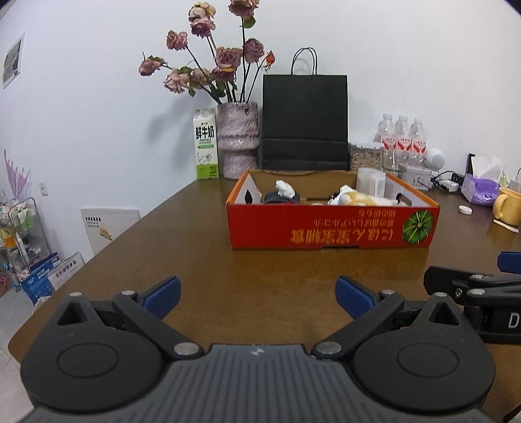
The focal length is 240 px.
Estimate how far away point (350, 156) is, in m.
0.695
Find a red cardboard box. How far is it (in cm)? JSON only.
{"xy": [256, 225], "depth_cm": 34.0}
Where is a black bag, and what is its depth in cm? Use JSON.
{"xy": [304, 109], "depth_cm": 66.3}
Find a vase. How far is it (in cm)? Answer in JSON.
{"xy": [237, 119], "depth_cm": 68.8}
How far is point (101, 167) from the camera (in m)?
0.967
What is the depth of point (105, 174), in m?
0.977
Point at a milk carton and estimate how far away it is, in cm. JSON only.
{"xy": [205, 129], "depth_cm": 74.1}
